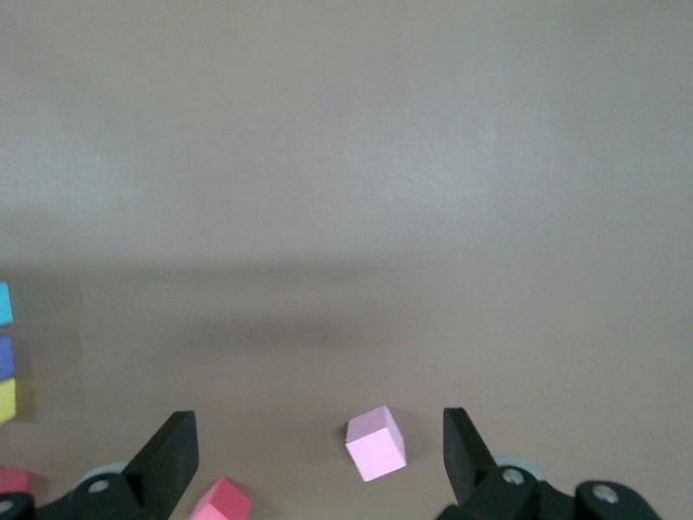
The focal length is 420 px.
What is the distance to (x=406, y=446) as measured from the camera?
1.991 ft

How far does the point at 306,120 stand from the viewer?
0.558 metres

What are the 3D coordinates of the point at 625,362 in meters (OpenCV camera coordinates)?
(0.381, 0.139, 0.573)

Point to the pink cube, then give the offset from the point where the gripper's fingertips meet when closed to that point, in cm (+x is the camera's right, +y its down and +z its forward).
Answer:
(374, 444), offset (4.3, 17.8, 38.0)

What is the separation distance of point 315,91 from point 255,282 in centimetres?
27.1

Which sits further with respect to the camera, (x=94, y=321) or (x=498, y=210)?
(x=94, y=321)

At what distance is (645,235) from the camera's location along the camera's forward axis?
1.805ft

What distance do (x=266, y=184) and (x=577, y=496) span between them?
0.526 metres

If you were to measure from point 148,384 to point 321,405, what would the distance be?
0.849 ft

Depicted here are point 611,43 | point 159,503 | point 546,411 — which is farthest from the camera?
point 546,411

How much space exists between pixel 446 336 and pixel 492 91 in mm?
331

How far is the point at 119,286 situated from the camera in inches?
23.75

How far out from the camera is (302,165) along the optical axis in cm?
56.6

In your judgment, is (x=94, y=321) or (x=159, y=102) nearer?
(x=159, y=102)

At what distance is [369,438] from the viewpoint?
54.3 centimetres

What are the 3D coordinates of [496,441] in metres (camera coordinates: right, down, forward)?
(0.211, 0.258, 0.598)

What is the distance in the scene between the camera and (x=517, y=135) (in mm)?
545

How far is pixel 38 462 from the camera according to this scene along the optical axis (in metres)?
0.647
